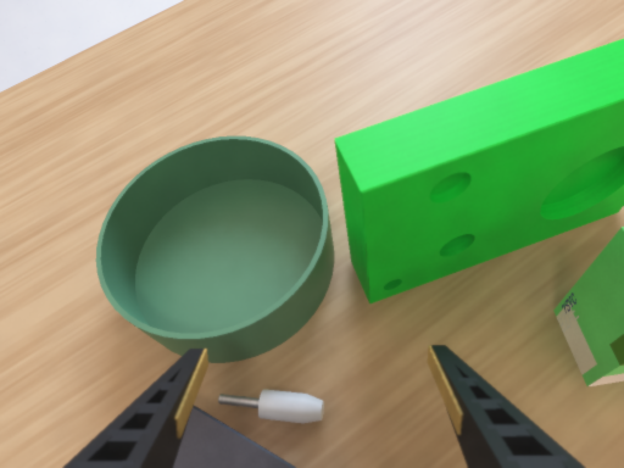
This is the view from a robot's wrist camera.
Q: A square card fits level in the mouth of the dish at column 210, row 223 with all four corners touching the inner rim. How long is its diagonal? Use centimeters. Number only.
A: 9.7
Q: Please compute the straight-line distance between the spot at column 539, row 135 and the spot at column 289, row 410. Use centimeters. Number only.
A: 12.8
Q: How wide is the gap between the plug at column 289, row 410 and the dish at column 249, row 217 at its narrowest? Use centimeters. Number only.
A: 1.4
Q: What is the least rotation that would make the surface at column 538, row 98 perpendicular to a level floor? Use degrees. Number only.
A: 90
